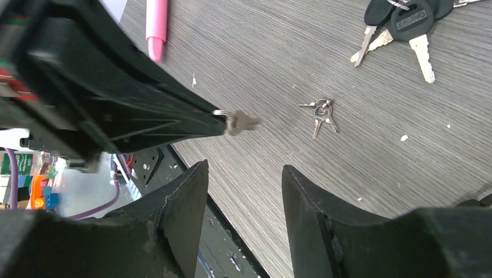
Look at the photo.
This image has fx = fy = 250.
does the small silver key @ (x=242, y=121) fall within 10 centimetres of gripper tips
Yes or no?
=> yes
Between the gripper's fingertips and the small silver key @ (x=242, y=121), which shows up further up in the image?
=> the small silver key @ (x=242, y=121)
